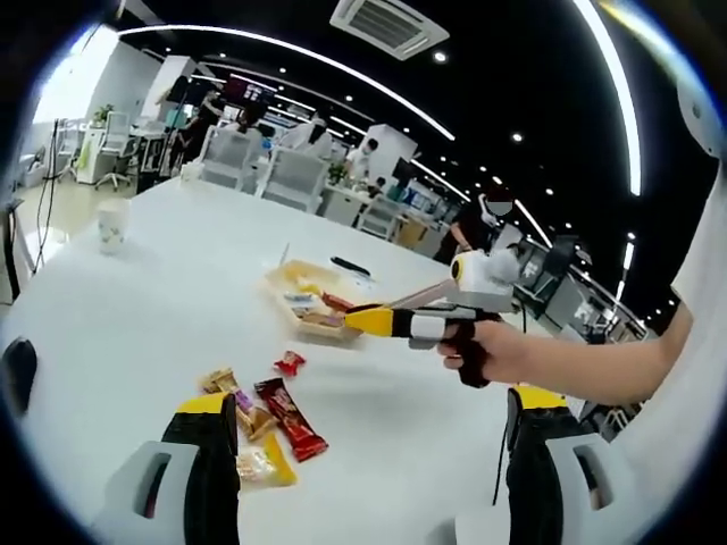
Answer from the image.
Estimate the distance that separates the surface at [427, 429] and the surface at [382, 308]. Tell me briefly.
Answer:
A string stretched from the surface at [427, 429] to the surface at [382, 308] would measure 19.7 cm.
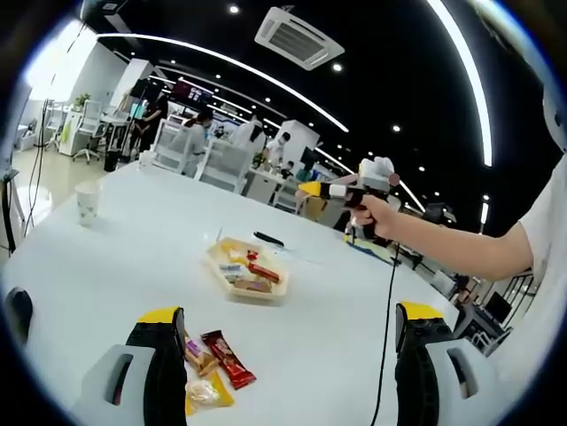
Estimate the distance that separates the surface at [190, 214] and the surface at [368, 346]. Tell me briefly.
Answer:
A string stretched from the surface at [190, 214] to the surface at [368, 346] would measure 64.6 cm.
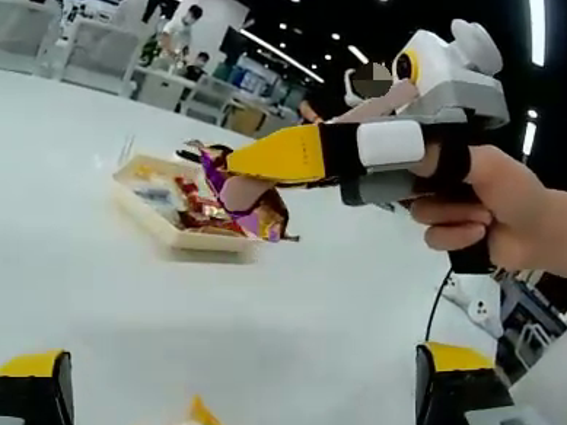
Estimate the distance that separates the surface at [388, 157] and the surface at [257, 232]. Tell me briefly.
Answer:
A string stretched from the surface at [388, 157] to the surface at [257, 232] would measure 7.6 cm.
